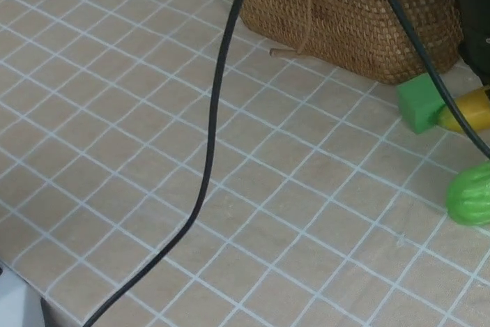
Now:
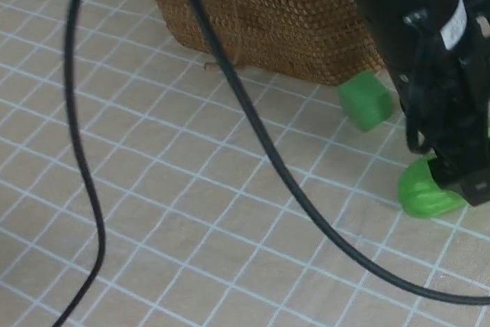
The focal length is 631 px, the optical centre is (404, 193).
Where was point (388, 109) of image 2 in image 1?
[442, 116]
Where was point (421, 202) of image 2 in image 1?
[467, 209]
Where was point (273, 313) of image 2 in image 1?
[309, 299]
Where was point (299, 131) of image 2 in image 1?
[352, 125]
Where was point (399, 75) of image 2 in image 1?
moved
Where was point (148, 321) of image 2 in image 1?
[186, 291]
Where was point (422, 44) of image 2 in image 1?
moved
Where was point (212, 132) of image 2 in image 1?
[268, 116]
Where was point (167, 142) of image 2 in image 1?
[223, 121]
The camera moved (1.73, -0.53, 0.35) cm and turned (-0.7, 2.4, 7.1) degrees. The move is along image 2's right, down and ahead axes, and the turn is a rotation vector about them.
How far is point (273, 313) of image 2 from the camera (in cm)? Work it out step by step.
In image 1: (309, 299)
Lens distortion: small
Corrected for the turn = (309, 299) rotated by (0.7, -2.4, -7.1) degrees = (296, 304)
Parallax in x = 296 - 273 = 23 px
Pixels from centre = 296 - 404 = -108 px
Depth = (focal length * move right - pixels from centre * move ahead) / parallax = (631 * 1.73 - (-108) * 0.35) / 23 = (1091.63 - (-37.8)) / 23 = 1129.43 / 23 = 49.1 cm
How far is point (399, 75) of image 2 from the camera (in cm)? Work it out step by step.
In image 1: it moved, so can't triangulate
Estimated depth ≈ 37.2 cm
